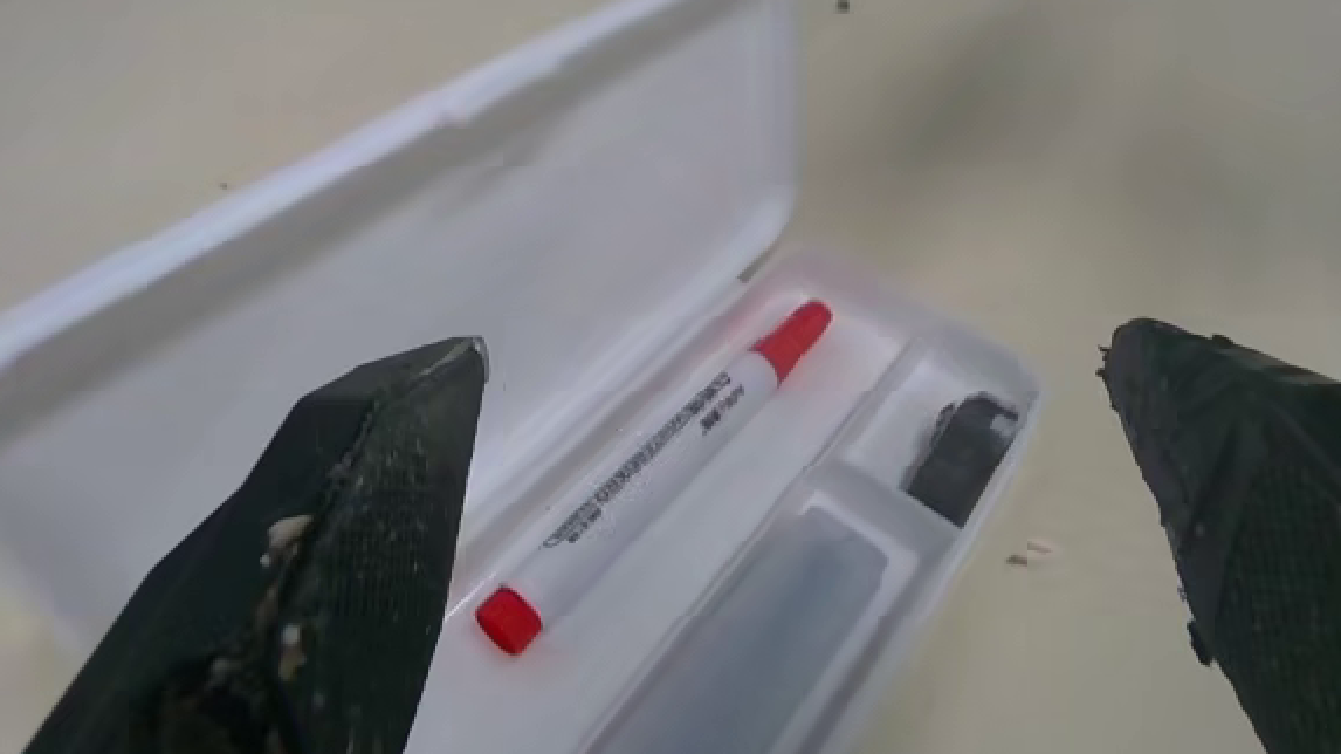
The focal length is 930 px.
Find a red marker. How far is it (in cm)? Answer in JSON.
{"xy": [558, 572], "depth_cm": 21.5}
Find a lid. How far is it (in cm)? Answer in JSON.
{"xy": [558, 207], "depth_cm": 21.5}
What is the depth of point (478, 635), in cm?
20.3
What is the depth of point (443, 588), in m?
0.087
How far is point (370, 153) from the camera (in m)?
0.159
